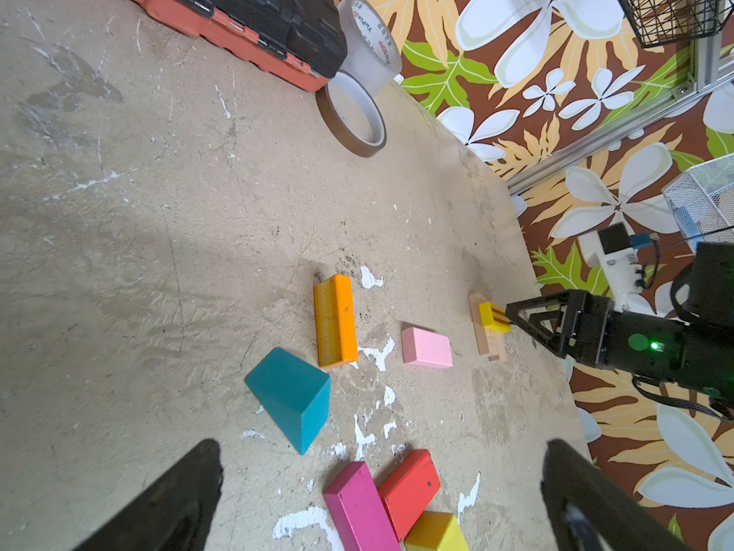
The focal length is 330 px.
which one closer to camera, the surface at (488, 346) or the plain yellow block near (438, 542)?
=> The plain yellow block near (438, 542)
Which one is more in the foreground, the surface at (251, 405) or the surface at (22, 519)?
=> The surface at (22, 519)
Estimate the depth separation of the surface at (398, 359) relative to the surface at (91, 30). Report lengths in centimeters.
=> 9.8 cm
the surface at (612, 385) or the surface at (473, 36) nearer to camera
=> The surface at (473, 36)
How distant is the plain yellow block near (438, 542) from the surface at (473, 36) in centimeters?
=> 59.1 cm
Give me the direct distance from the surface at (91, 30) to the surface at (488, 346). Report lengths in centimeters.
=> 43.4 cm
